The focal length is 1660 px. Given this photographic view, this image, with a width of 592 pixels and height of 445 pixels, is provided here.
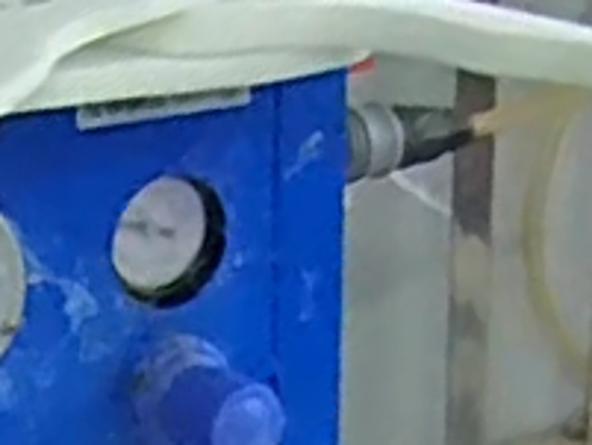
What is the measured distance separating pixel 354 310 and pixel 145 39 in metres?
0.37

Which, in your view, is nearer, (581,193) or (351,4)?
(351,4)

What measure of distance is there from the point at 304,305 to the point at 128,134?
9.3 centimetres

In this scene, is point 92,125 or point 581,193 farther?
point 581,193

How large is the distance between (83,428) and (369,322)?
32.1 centimetres

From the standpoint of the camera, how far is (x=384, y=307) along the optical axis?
0.80 metres

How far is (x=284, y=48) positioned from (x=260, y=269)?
82 mm

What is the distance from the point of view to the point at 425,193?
2.547ft

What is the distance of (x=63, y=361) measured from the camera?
18.93 inches

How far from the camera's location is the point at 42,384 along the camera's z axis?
0.48 metres

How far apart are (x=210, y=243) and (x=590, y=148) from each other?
0.36m

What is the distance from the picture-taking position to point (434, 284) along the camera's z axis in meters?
0.78

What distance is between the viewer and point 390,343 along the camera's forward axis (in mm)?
798

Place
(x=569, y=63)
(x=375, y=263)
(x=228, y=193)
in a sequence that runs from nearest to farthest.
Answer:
(x=569, y=63)
(x=228, y=193)
(x=375, y=263)

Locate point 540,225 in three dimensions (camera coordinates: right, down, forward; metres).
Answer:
(0.125, 0.002, 0.858)

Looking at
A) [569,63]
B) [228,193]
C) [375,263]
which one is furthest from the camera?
[375,263]

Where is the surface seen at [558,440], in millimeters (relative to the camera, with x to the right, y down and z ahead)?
(134, 112, 855)

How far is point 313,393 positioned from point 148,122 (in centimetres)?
12.3

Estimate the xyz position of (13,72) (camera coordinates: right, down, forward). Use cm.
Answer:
(-6.8, -3.6, 39.7)

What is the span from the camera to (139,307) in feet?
1.61

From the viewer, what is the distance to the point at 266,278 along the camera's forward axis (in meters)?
0.52

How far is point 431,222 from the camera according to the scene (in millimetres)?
778
